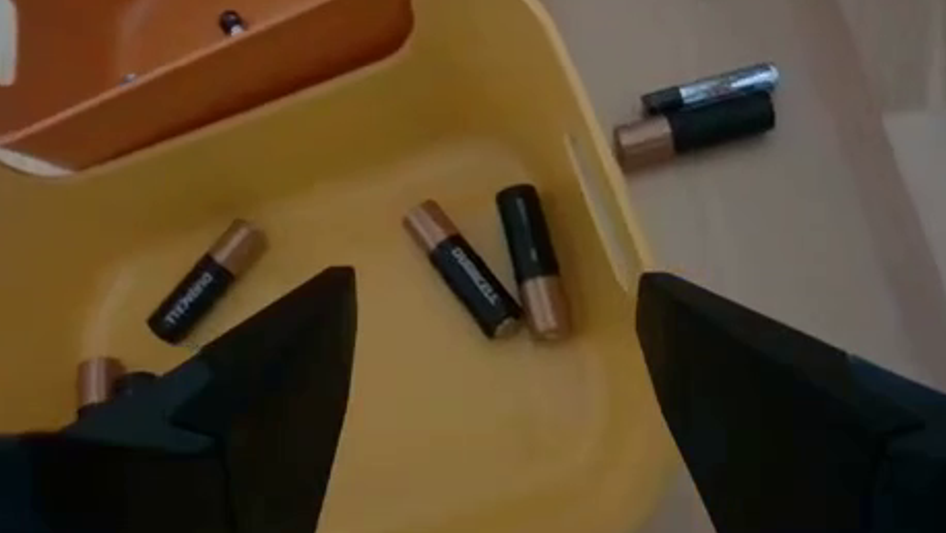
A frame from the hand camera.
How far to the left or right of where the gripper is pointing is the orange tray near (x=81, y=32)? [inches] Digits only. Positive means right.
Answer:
-6
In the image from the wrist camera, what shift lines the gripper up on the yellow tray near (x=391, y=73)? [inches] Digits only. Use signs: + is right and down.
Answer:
(-1, -1)
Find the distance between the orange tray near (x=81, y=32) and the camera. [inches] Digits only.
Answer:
11
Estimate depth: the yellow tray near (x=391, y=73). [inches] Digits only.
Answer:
8
